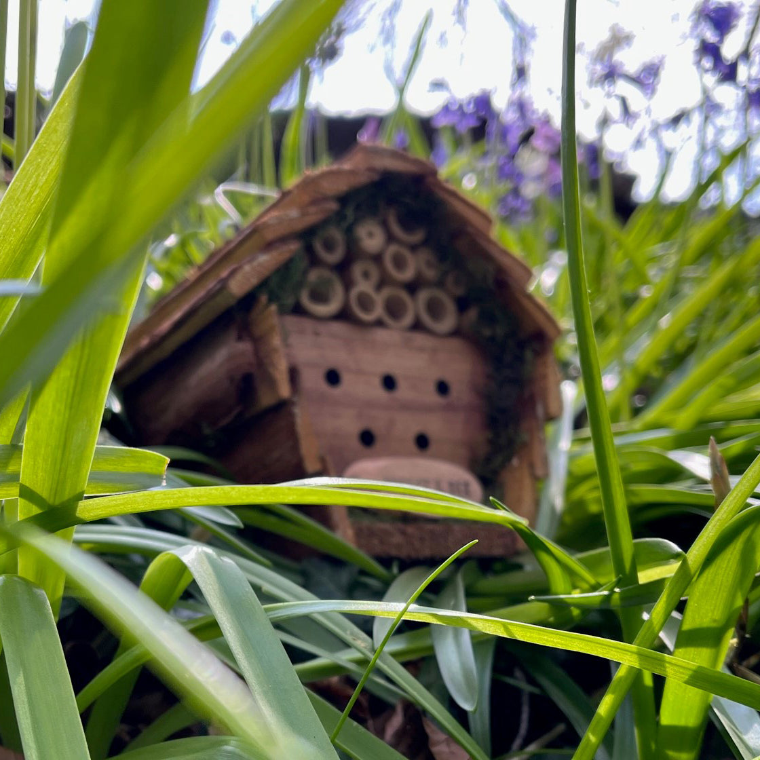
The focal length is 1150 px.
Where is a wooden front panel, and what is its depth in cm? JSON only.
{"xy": [388, 391], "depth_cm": 51.4}
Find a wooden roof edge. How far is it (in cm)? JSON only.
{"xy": [218, 273], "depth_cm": 46.4}
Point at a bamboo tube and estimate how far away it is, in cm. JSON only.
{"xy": [322, 293], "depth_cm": 51.2}
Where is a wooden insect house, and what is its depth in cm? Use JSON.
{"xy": [359, 352], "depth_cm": 50.9}
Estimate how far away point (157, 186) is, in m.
0.233
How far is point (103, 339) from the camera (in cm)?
29.6
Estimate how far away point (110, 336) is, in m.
0.296
